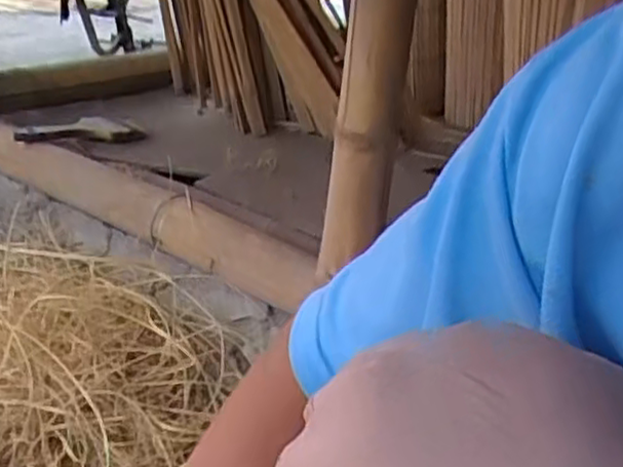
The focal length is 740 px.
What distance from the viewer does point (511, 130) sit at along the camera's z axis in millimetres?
279

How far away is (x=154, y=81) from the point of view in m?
1.642

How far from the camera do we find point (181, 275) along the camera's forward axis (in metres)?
0.977

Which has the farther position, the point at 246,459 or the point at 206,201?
the point at 206,201

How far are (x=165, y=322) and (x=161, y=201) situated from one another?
0.186 meters

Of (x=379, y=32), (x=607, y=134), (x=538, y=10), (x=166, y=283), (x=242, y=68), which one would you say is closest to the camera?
(x=607, y=134)

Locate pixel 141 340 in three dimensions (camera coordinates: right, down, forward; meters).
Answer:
(-0.215, 0.135, 0.930)

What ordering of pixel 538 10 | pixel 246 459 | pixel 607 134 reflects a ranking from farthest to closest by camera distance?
pixel 538 10
pixel 246 459
pixel 607 134

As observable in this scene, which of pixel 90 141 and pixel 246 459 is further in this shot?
pixel 90 141

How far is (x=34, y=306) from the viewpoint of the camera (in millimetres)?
856

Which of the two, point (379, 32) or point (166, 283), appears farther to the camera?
point (166, 283)

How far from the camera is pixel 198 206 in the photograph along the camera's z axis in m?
1.001

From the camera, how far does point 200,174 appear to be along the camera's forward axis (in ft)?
3.713

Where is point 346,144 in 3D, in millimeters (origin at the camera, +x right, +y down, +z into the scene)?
(37, -95, 788)

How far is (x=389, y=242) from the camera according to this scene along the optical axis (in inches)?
14.97

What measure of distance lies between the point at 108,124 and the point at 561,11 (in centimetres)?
77.0

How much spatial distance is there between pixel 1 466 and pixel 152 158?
1.736ft

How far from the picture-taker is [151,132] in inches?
50.73

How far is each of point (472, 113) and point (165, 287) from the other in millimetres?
822

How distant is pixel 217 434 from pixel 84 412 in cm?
42.7

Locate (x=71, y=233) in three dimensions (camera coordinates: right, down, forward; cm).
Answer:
(-35.8, 0.0, 110.2)

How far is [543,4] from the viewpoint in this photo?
1.244 metres

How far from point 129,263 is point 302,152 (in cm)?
41.5
